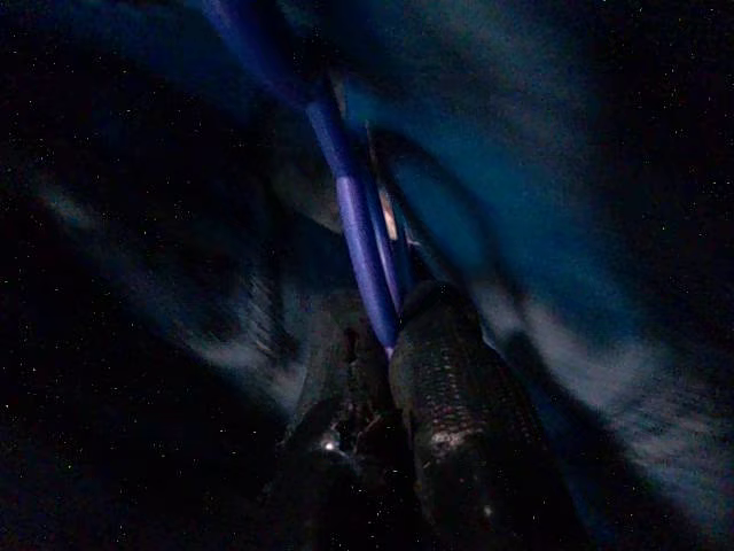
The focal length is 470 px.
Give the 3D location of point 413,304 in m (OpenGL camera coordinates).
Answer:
(0.009, -0.006, -0.083)

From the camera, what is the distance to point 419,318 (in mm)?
78

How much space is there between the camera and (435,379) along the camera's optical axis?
6.5 cm

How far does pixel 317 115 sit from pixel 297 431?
45 mm

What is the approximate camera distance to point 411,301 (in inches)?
3.33

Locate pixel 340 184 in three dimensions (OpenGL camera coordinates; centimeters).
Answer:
(-0.4, 1.4, -7.8)

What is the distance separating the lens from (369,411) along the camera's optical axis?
66 mm

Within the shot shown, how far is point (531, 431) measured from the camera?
0.201ft

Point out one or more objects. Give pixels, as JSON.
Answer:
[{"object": "purple hanger", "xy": [350, 219]}]

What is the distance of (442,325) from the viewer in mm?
74

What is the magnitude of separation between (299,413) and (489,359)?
2.9 centimetres

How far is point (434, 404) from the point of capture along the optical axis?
0.204 feet

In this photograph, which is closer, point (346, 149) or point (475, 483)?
point (475, 483)

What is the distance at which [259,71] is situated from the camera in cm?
5.9

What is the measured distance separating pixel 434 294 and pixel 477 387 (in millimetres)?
25
